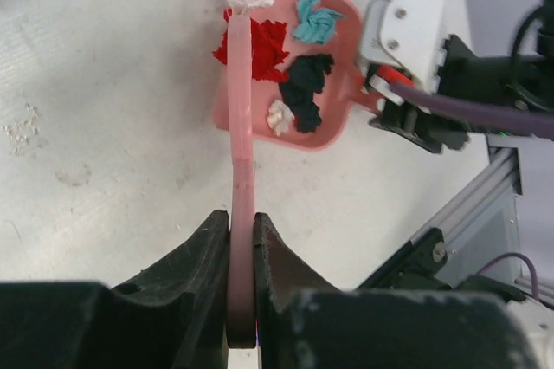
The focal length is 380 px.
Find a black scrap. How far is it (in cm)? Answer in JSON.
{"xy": [309, 67], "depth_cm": 35.0}
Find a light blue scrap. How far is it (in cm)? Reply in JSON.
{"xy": [314, 30], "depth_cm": 35.4}
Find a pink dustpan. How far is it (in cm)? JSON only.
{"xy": [344, 80], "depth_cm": 36.7}
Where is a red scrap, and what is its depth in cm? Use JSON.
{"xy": [268, 30], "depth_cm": 32.2}
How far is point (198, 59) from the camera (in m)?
0.320
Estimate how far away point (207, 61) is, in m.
0.325
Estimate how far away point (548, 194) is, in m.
0.596
